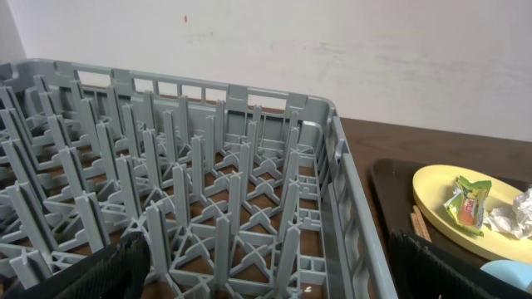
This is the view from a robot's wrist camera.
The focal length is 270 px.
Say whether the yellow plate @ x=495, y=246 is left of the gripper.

No.

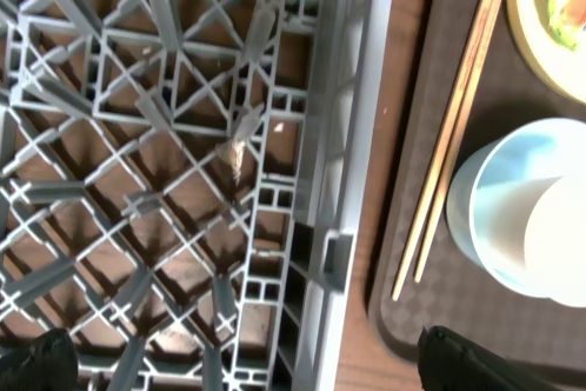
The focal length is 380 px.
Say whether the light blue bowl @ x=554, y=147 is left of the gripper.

No.

